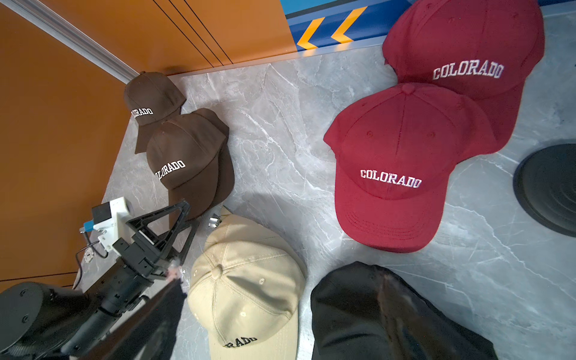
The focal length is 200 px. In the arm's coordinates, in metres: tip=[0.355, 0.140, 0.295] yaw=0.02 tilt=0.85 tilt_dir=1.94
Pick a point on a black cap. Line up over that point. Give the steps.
Black cap: pixel (375, 320)
Where the gripper would land: (342, 259)
Gap right in the image ≈ 0.040 m
Gap up in the image ≈ -0.053 m
Image right, in the arm's axes = (cos(yaw), sin(yaw)) = (cos(0.02), sin(0.02)) = (1.000, 0.020)
Image up, in the arm's axes = (-sin(yaw), cos(yaw)) = (-0.020, 1.000)
Move = gap right · image right + gap up · image up = 0.040 · (1.000, 0.020) + (-0.053) · (-0.020, 1.000) = (0.041, -0.052) m
Goal = tip + move = (0.355, 0.140) + (0.041, -0.052) = (0.396, 0.088) m
Distance to move = √(0.041² + (-0.052)²) = 0.066 m
Lined up already (within 0.02 m)? 0.066 ≥ 0.02, so no
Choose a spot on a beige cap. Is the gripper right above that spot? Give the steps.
Beige cap: pixel (249, 270)
Where the gripper would land: (342, 259)
Gap right in the image ≈ -0.116 m
Gap up in the image ≈ -0.012 m
Image right, in the arm's axes = (cos(yaw), sin(yaw)) = (cos(0.02), sin(0.02)) = (1.000, 0.020)
Image up, in the arm's axes = (-sin(yaw), cos(yaw)) = (-0.020, 1.000)
Move = gap right · image right + gap up · image up = -0.116 · (1.000, 0.020) + (-0.012) · (-0.020, 1.000) = (-0.116, -0.014) m
Goal = tip + move = (0.355, 0.140) + (-0.116, -0.014) = (0.239, 0.126) m
Distance to move = √((-0.116)² + (-0.014)²) = 0.117 m
Lined up (within 0.02 m)? 0.117 ≥ 0.02, so no
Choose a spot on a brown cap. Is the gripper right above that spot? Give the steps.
Brown cap: pixel (187, 153)
Where the gripper would land: (342, 259)
Gap right in the image ≈ -0.288 m
Gap up in the image ≈ 0.190 m
Image right, in the arm's axes = (cos(yaw), sin(yaw)) = (cos(0.02), sin(0.02)) = (1.000, 0.020)
Image up, in the arm's axes = (-sin(yaw), cos(yaw)) = (-0.020, 1.000)
Move = gap right · image right + gap up · image up = -0.288 · (1.000, 0.020) + 0.190 · (-0.020, 1.000) = (-0.292, 0.184) m
Goal = tip + move = (0.355, 0.140) + (-0.292, 0.184) = (0.063, 0.324) m
Distance to move = √((-0.292)² + 0.184²) = 0.345 m
Lined up (within 0.02 m)? 0.345 ≥ 0.02, so no
